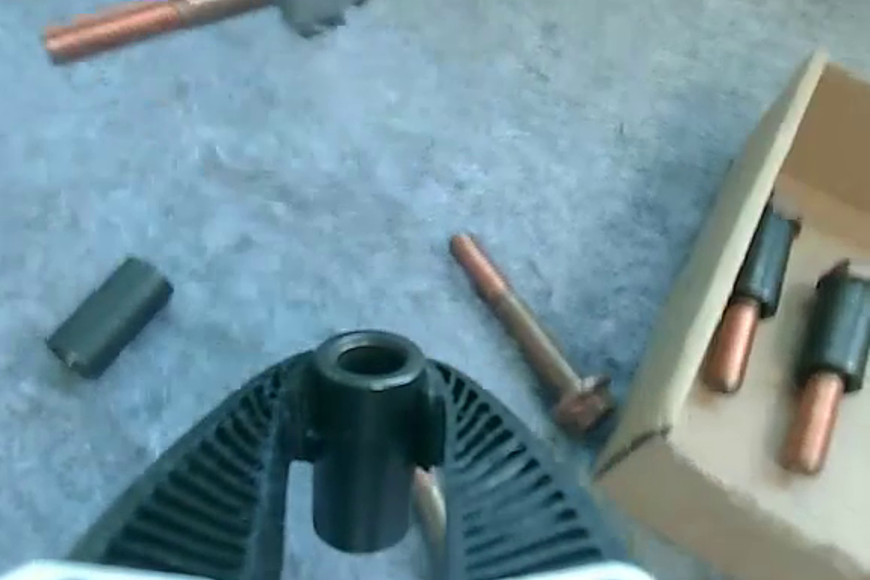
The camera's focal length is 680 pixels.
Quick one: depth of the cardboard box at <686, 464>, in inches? 6.0 inches
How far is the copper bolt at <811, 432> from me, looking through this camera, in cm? 19.9 centimeters
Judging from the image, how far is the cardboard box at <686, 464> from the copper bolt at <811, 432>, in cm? 7.2 centimeters
